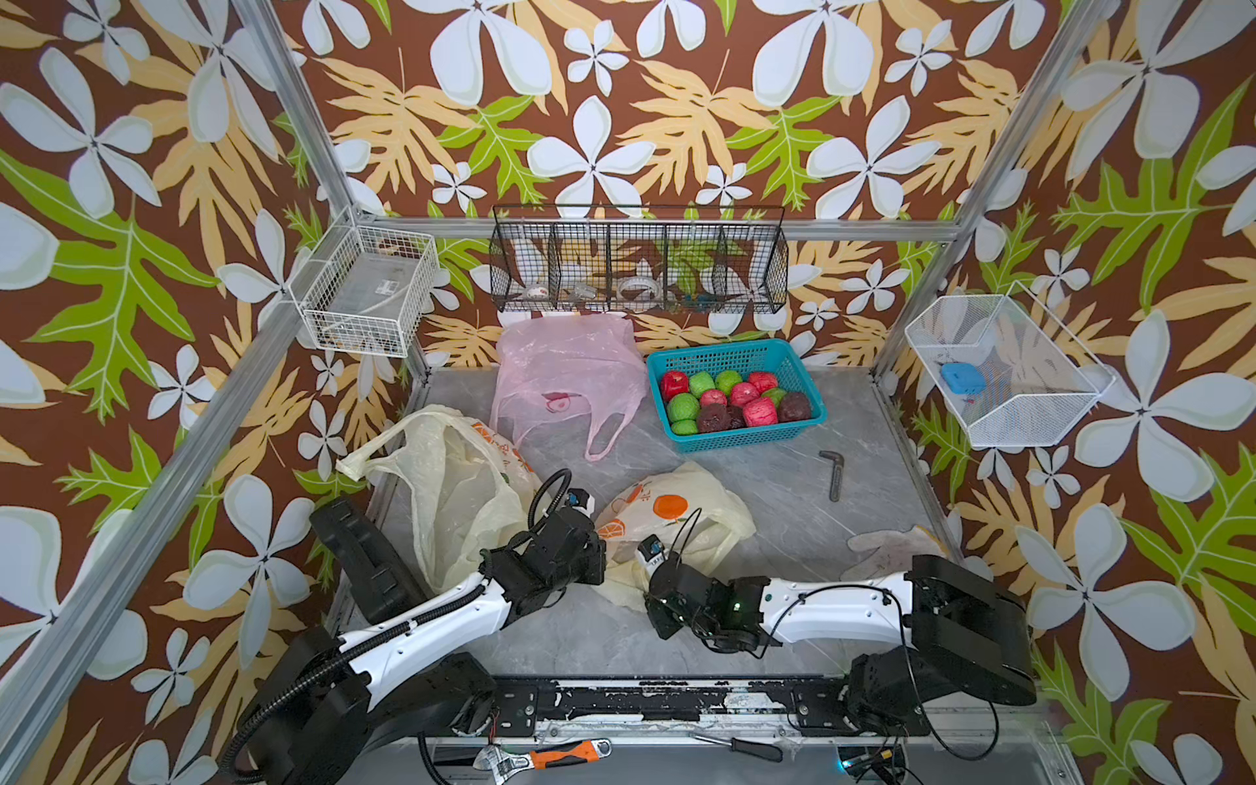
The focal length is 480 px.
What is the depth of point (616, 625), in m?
0.84
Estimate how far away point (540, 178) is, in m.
0.89
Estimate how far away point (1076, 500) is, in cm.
70.6
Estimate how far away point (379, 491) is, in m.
1.07
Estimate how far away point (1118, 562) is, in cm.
64.7
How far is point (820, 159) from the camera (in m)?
0.86
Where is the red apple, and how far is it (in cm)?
(672, 382), 111.2 cm
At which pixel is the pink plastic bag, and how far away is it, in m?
(602, 360), 1.096 m
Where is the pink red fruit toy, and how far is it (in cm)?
(712, 396), 108.9 cm
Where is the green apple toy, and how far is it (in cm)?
(726, 380), 113.3 cm
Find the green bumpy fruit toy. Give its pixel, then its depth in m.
(701, 383), 1.119 m
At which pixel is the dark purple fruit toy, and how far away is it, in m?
(715, 417), 0.993 m
